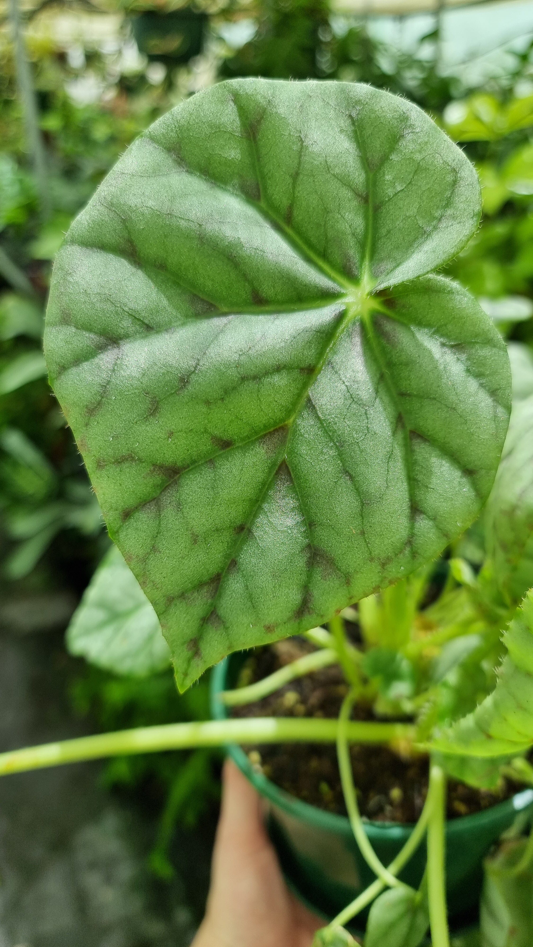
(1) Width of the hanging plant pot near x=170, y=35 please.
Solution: Roughly 0.24 metres.
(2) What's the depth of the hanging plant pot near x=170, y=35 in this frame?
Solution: Looks like 3.20 metres.
